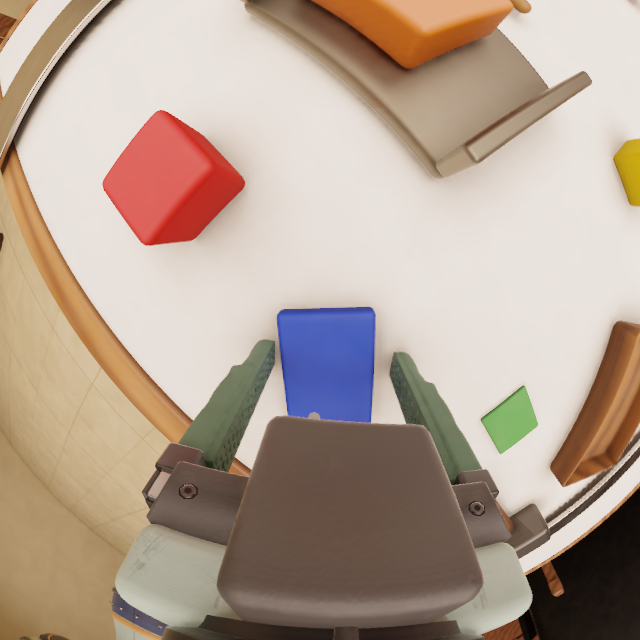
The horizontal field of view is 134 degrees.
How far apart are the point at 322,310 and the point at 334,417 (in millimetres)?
70

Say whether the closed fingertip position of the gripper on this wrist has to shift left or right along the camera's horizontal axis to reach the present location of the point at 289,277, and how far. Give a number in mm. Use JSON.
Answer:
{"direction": "left", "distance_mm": 26}

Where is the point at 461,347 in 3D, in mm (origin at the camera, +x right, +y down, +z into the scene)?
(92, 18, 161)

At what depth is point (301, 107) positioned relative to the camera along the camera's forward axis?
122 millimetres

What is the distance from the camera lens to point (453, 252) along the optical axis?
0.469 ft

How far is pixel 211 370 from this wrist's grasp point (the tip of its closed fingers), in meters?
0.084

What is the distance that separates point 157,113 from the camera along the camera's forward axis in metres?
0.082

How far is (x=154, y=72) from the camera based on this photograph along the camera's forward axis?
0.109 metres

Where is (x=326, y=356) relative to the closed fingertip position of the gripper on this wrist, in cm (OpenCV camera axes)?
(-0.5, -0.3, -1.3)

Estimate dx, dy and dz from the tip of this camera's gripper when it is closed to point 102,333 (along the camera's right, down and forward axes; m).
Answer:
(-0.179, -0.013, 0.000)

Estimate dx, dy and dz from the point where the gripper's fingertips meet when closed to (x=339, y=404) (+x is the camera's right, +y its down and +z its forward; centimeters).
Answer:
(0.4, 2.9, -0.4)

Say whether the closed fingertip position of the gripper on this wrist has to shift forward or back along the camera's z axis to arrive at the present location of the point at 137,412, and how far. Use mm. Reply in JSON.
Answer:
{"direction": "forward", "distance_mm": 1053}

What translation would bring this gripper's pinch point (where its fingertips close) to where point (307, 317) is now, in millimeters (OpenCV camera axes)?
(-15, -25, -20)

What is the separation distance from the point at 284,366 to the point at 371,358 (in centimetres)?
5.1

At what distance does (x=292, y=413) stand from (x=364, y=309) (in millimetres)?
80

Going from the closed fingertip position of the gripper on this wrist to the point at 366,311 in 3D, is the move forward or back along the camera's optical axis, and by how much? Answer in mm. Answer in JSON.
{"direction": "back", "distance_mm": 21}

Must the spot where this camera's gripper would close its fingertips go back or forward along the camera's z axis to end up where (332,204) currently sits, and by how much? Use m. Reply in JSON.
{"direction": "back", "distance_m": 0.028}

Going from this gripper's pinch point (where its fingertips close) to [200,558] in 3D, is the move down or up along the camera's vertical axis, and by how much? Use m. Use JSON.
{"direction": "down", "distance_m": 0.020}

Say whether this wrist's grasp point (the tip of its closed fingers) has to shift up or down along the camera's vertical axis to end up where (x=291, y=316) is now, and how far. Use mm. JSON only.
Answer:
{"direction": "up", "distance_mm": 26}

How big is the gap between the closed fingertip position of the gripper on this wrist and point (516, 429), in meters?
0.173
